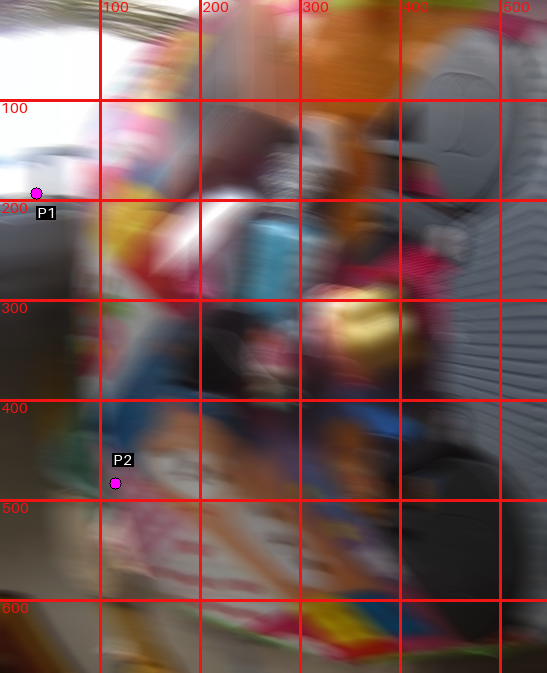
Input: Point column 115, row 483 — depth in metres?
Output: 0.372 m.
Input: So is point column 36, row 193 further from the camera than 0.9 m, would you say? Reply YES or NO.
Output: YES.
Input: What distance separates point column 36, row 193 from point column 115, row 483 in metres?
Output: 3.277 m.
